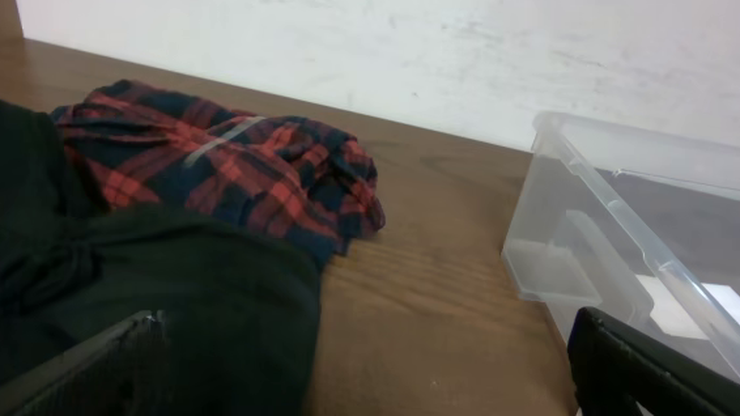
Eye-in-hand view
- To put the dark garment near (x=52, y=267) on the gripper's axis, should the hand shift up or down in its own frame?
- To aim directly at the dark garment near (x=52, y=267), the end effector must shift, in its own frame, down.
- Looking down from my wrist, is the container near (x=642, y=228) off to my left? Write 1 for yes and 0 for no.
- 0
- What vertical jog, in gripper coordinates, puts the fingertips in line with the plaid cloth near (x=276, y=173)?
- The up/down move of the end effector in its own frame that lines it up with the plaid cloth near (x=276, y=173) is 6.3 cm down.
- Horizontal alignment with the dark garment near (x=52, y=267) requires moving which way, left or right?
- For the dark garment near (x=52, y=267), it's left.
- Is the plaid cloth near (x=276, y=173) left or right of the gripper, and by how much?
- 6.2 cm to the left to line up with the plaid cloth.
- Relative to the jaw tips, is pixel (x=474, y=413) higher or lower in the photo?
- Pixel (x=474, y=413) is lower in the photo.
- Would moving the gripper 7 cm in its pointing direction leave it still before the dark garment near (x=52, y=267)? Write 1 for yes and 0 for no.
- 1
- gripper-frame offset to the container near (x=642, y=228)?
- The hand-frame displacement from the fingertips to the container near (x=642, y=228) is 15.5 cm to the right, 5.2 cm down and 12.5 cm forward.
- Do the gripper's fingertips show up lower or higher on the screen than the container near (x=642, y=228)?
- The gripper's fingertips are lower in the camera image.
